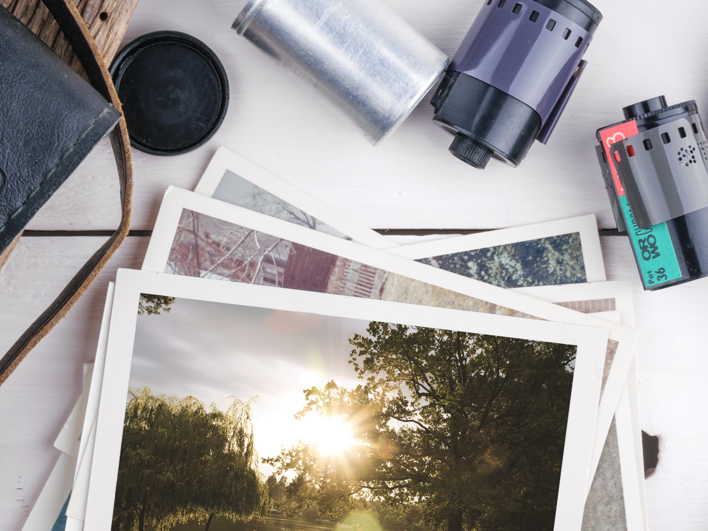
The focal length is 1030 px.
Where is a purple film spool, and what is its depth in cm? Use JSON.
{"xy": [515, 69], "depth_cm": 26.1}
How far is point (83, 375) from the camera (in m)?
0.29
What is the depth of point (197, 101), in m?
0.28
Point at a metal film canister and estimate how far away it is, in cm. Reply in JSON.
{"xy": [341, 42], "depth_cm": 26.5}
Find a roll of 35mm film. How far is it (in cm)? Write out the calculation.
Position in the image: (667, 194)
Opposite edges: (637, 102), (695, 279)
Size in pixels = sqrt((695 - 637)^2 + (279 - 102)^2) = 186 px
Actual size: about 4.9 cm
Depth = focal length * actual size / size in pixels = 1030 * 4.9 / 186 = 27.1 cm
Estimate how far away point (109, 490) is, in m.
0.29
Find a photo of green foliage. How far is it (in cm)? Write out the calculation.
Position in the image: (341, 465)
Opposite edges: (124, 438), (559, 490)
Size in pixels = sqrt((559 - 124)^2 + (490 - 438)^2) = 438 px
Actual size: about 12.3 cm
Depth = focal length * actual size / size in pixels = 1030 * 12.3 / 438 = 28.9 cm
